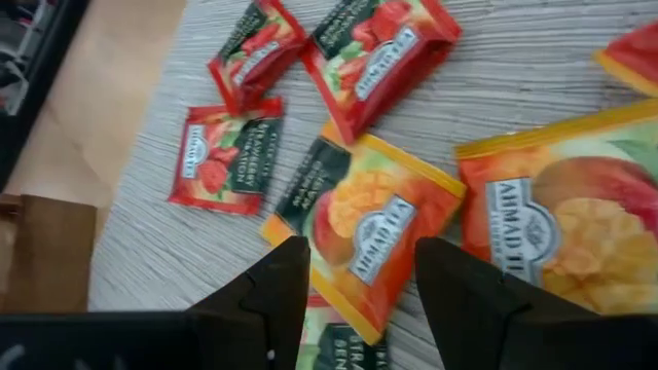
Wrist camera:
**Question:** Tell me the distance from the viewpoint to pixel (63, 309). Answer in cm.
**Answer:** ~22.8 centimeters

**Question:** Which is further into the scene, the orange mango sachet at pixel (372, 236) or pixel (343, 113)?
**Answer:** Pixel (343, 113)

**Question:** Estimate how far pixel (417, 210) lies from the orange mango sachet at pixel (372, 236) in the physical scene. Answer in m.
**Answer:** ~0.020 meters

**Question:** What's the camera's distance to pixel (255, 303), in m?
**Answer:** ~0.061 meters

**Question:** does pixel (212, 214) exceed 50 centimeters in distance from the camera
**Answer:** No

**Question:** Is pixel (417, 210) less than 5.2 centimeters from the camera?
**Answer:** No

